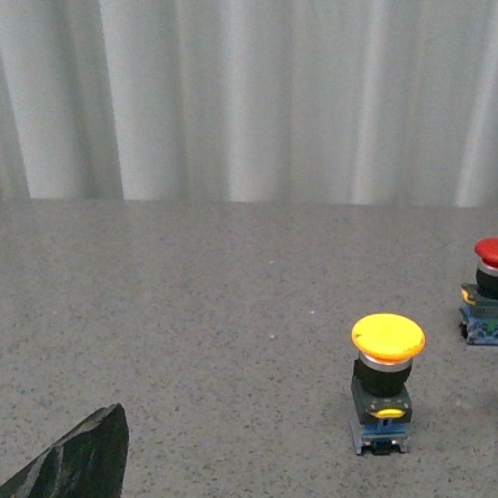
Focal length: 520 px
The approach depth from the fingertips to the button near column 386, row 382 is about 137 millimetres.
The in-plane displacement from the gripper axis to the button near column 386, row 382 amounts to 43 millimetres right and 103 millimetres down.
